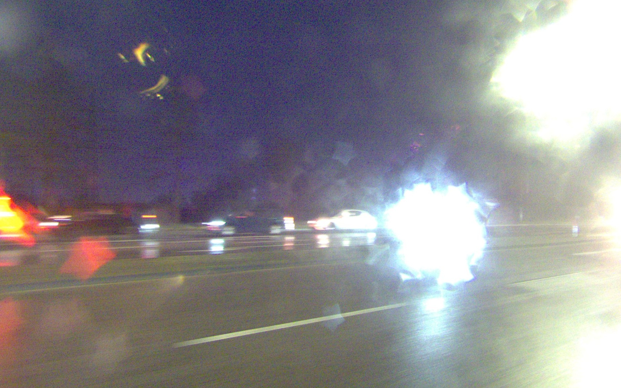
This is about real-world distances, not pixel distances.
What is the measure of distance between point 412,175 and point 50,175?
38.7m

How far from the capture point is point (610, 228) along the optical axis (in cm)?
2116

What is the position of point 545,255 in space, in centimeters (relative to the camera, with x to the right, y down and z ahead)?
(738, 184, 1047)

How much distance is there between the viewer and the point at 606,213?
64775 mm

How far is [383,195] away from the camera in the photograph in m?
49.2

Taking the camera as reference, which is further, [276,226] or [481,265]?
[276,226]

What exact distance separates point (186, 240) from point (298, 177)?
76.4 feet

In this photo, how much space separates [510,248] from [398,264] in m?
6.24

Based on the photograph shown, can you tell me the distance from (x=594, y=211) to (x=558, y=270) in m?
68.9

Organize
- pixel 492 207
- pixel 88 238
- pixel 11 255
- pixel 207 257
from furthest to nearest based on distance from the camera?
pixel 492 207 → pixel 88 238 → pixel 11 255 → pixel 207 257

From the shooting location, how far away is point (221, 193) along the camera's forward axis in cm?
3540

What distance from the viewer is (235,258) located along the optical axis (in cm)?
806

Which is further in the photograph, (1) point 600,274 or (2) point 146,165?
(2) point 146,165

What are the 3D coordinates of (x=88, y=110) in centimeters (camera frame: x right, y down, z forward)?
(-1871, -674, 2914)

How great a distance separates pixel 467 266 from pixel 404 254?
2041mm

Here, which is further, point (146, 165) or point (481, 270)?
point (146, 165)

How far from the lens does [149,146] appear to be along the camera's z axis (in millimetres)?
29126

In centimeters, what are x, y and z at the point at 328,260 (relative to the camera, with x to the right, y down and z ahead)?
(45, 162, 862)

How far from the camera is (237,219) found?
1743 cm

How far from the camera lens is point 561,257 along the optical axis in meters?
9.69

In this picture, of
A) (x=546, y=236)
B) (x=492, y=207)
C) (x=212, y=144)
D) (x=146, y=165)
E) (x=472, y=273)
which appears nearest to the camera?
(x=472, y=273)

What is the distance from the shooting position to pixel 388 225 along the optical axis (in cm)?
3045

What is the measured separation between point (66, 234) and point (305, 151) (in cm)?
2179
